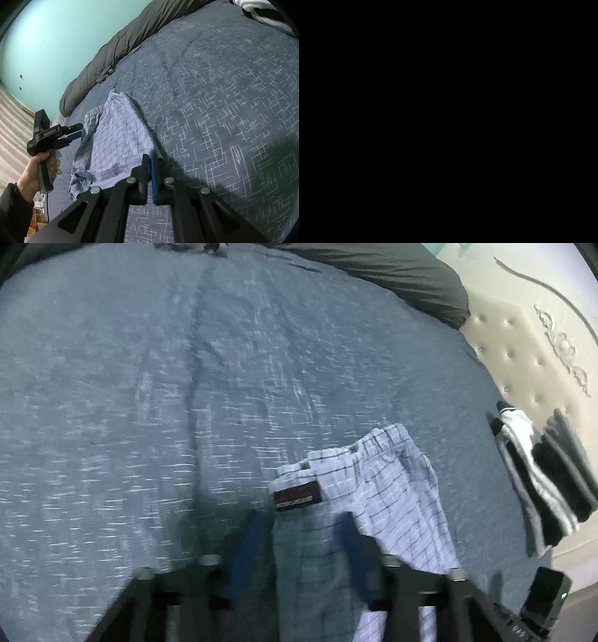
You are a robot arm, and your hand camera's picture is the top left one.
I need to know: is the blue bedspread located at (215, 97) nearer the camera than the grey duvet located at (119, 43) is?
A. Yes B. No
A
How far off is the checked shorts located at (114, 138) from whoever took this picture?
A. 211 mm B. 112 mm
A
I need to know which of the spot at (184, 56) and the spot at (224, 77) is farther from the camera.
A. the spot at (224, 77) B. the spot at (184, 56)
B
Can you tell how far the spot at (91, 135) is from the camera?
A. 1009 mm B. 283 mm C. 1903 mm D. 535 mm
B
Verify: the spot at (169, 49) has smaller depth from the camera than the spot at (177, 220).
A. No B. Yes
A
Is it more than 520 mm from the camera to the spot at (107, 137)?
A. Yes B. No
B
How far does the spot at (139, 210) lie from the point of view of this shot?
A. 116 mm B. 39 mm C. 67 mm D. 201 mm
A
